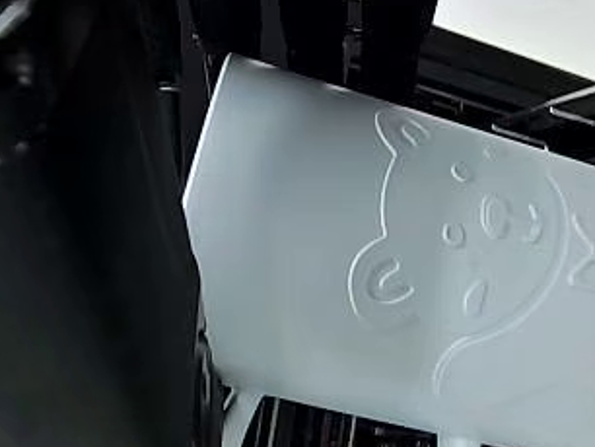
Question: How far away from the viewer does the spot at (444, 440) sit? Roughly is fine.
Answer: 123 mm

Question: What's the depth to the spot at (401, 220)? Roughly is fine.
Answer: 111 mm

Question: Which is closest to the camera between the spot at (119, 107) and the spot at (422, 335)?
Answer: the spot at (119, 107)

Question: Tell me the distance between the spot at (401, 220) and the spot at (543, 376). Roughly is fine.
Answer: 42 mm

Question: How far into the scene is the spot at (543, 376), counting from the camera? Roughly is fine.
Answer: 120 mm

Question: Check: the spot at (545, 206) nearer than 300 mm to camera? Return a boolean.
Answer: true

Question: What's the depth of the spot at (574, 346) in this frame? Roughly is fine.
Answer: 120 mm

